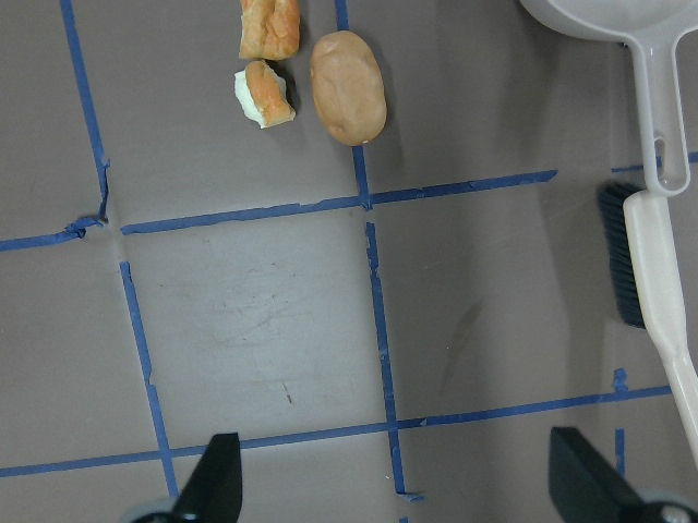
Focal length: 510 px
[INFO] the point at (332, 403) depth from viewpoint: 52.1 cm
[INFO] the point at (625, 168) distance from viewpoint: 47.9 cm
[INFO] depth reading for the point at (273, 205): 47.9 cm
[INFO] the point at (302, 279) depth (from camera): 49.4 cm
